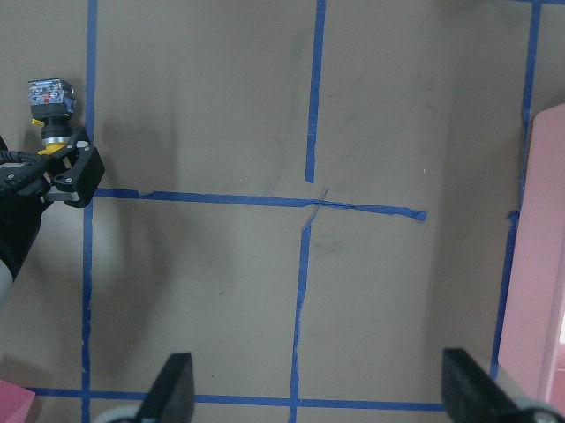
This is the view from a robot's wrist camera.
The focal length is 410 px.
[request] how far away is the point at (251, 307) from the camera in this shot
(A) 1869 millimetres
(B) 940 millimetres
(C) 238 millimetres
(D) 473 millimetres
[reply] D
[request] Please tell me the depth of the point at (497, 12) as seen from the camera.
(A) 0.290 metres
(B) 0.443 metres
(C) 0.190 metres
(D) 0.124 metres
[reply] B
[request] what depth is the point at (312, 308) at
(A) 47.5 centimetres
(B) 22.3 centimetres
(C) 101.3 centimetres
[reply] A
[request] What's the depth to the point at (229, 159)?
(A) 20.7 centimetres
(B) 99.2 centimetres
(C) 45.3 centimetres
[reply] C
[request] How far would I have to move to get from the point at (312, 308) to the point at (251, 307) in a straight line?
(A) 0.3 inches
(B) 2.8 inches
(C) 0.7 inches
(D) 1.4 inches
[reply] B
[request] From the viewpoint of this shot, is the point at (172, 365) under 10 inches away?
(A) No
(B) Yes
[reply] B
